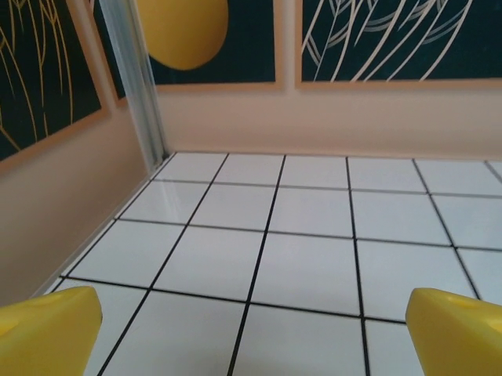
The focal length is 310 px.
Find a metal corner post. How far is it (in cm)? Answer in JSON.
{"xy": [141, 86], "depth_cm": 53.6}
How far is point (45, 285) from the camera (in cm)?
33.7
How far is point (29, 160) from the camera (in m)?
0.358
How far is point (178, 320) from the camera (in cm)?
27.3
